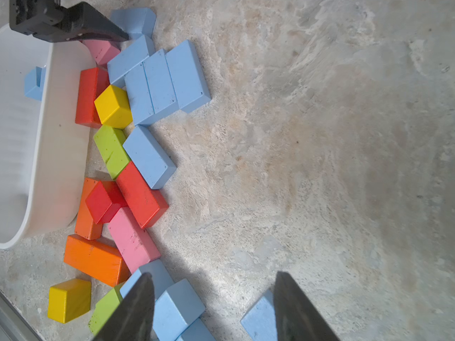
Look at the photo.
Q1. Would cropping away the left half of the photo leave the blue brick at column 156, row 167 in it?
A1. no

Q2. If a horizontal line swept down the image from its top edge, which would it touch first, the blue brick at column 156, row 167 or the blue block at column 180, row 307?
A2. the blue brick

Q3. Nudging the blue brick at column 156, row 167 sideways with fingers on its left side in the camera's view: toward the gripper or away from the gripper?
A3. toward the gripper

